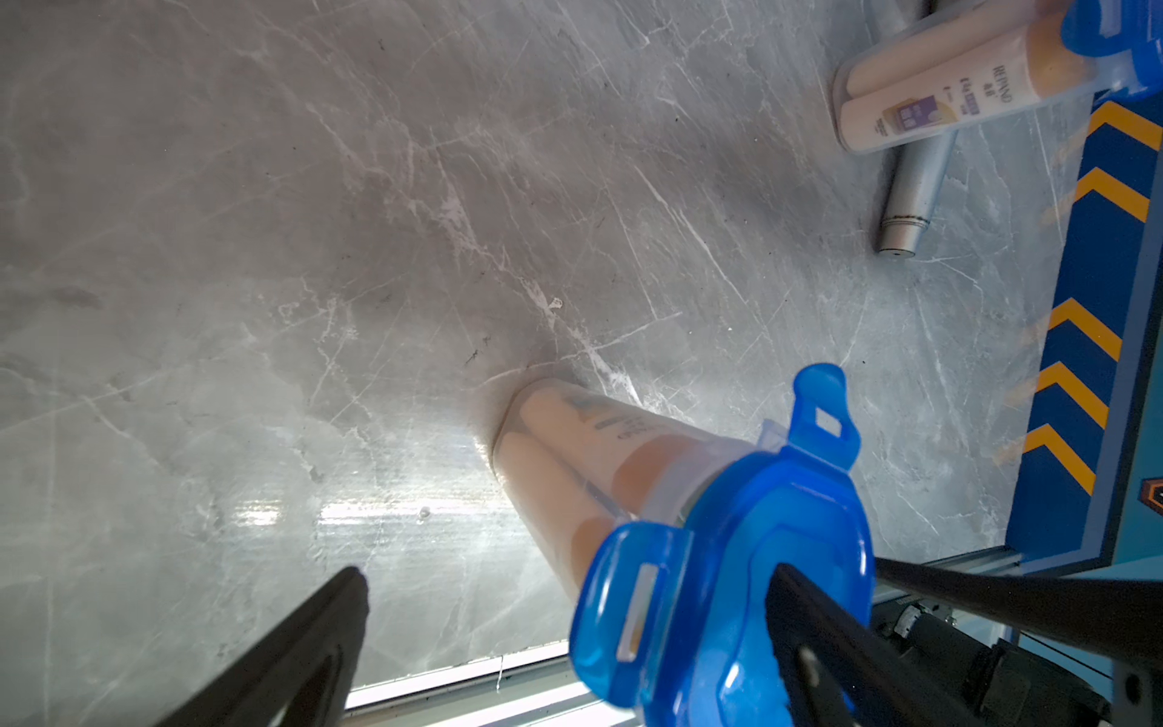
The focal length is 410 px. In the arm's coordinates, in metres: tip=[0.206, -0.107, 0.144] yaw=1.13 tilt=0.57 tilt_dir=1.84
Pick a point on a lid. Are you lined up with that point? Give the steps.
Lid: at (684, 662)
Going straight down, the gripper lands at: (569, 587)
Offset right in the picture ≈ 0.018 m
Offset up in the picture ≈ -0.009 m
Picture right, in the arm's axes = (cos(yaw), sin(yaw)) = (cos(1.13), sin(1.13)) = (0.427, 0.904)
Picture up, in the arm's axes = (-sin(yaw), cos(yaw)) = (-0.904, 0.427)
Move = offset right × picture right + offset up × picture up = 0.018 × (0.427, 0.904) + (-0.009) × (-0.904, 0.427) = (0.016, 0.012) m
Target = tip + move = (0.206, -0.107) + (0.016, 0.012) = (0.222, -0.095) m
Distance to move = √(0.016² + 0.012²) = 0.02000 m
Lined up (within 0.02 m)? 0.02000 ≥ 0.02, so no
